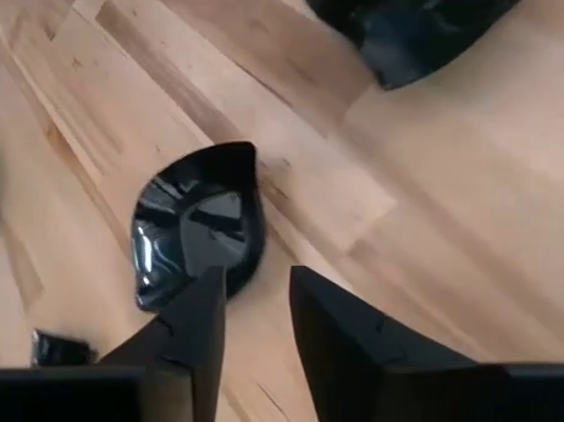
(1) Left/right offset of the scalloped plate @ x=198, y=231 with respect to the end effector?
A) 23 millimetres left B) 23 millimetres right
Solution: A
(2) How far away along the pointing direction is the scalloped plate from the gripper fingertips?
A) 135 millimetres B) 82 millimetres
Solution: B
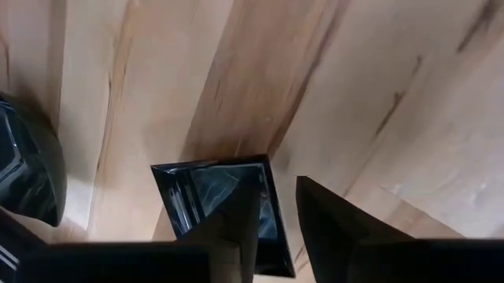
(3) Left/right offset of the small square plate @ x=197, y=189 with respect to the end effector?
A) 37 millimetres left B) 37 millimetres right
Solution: A
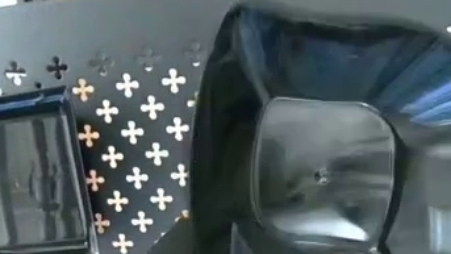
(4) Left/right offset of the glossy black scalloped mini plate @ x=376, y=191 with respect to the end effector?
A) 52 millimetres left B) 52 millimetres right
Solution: B
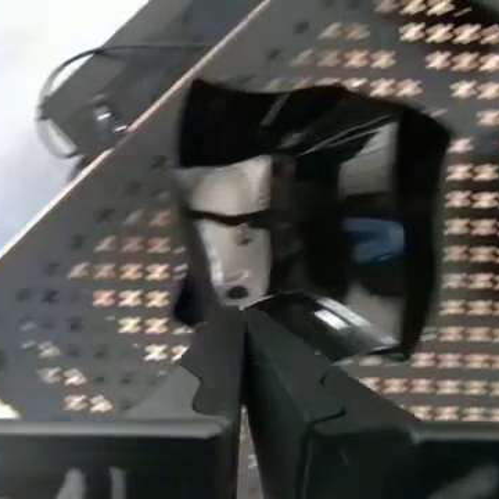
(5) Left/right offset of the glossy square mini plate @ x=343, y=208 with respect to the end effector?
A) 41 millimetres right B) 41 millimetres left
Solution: A
